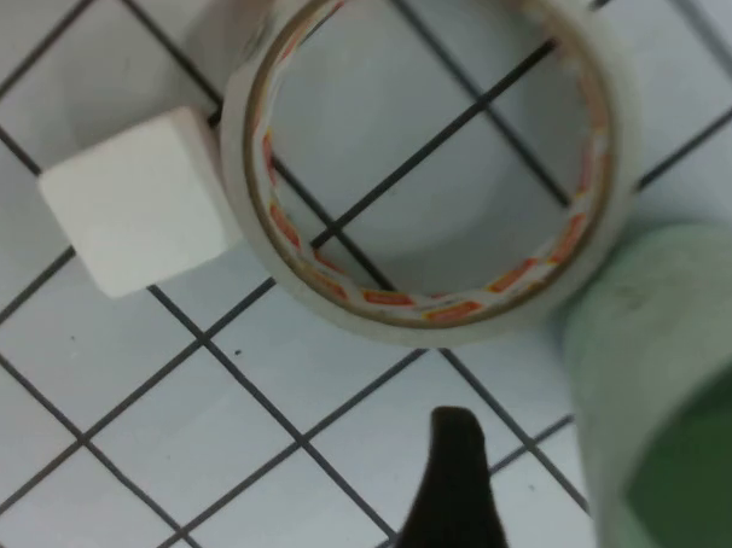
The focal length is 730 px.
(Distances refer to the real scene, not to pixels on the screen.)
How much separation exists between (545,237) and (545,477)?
2.74 inches

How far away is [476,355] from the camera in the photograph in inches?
7.83

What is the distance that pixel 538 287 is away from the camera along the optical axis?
0.557ft

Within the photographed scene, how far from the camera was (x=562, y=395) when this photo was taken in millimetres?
200

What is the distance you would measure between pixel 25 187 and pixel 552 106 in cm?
13.8

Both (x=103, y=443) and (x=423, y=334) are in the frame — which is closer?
(x=423, y=334)

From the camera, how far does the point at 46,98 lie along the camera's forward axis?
190mm

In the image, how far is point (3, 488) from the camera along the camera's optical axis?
0.222m

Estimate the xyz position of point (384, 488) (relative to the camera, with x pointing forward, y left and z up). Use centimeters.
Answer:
(21.1, -0.5, -6.2)

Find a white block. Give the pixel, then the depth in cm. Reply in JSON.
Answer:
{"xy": [140, 200], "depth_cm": 16.3}

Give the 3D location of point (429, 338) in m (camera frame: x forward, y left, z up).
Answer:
(0.174, -0.015, -0.015)

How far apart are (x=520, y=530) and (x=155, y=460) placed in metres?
0.107

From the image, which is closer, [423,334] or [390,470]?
[423,334]

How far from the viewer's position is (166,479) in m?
0.216

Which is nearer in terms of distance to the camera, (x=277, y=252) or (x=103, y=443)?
(x=277, y=252)

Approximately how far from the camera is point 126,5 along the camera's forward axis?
0.181m

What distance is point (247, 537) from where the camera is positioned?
0.718 feet

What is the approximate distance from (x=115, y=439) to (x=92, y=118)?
9.1 centimetres
